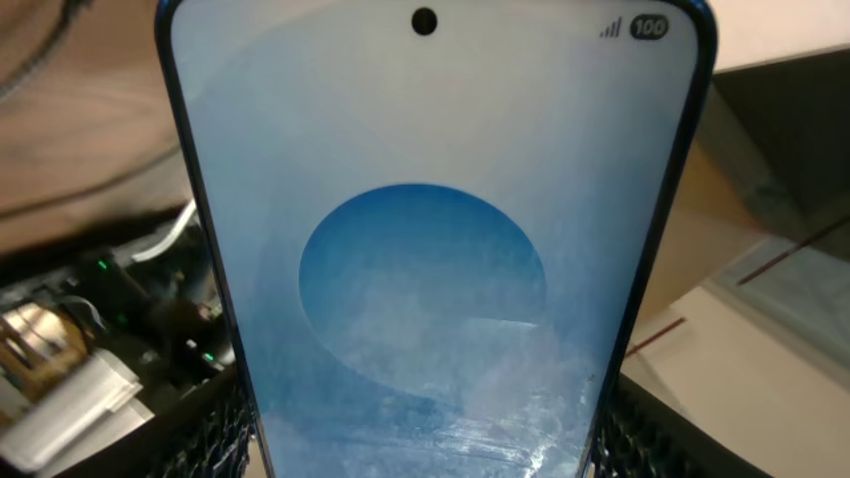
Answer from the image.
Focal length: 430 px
Should the gripper go up or down in the onboard camera view so it's aimed squarely at the phone seen at (x=434, y=141)?

Up.

How far to the left or right of where the gripper is pointing is the phone seen at (x=434, y=141)? In centimetres, please.

Right 0.2 cm.

How far away from the viewer does the phone seen at (x=434, y=141) sit? In centimetres, please.

6.5 cm.

